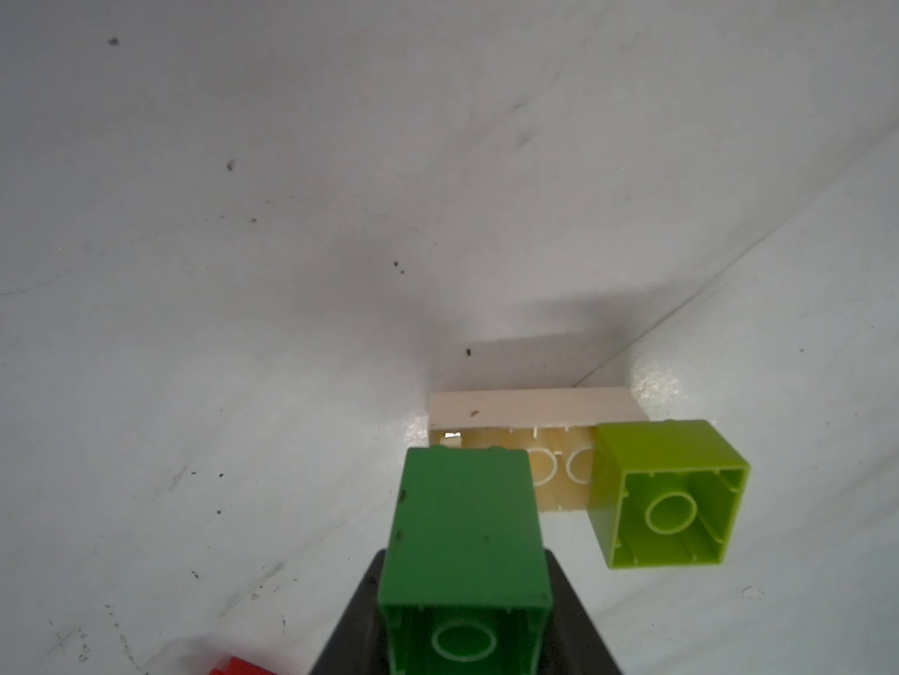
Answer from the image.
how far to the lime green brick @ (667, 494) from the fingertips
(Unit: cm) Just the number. 5.3
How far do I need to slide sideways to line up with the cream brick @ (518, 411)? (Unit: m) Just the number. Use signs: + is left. -0.015
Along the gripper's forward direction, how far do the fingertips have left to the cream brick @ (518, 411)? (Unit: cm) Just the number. 3.6
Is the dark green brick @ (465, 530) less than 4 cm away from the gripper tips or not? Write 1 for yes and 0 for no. 1
